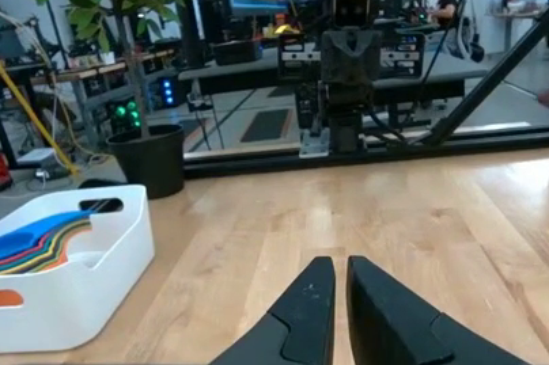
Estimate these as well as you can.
**Question:** Give your best guess for how wide the black pot is. A rough figure will do. Tell me briefly.
**Answer:** For the black pot, the width is 10 cm.

**Question:** Say the depth of the black pot. A rough figure will do. Tell me briefly.
**Answer:** The estimated depth of the black pot from the camera is 68 cm.

